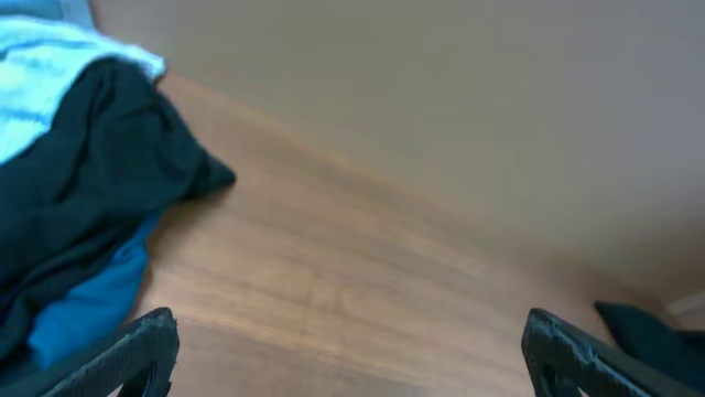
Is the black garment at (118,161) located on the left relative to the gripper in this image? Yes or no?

Yes.

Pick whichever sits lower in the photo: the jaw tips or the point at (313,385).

The point at (313,385).

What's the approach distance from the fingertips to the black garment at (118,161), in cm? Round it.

22

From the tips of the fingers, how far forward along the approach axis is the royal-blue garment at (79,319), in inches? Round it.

4

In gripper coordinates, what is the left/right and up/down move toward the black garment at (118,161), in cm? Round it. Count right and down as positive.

(-20, 3)

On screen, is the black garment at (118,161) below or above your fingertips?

Above.

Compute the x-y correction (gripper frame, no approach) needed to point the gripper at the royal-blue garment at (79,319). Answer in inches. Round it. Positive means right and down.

(-7, 4)

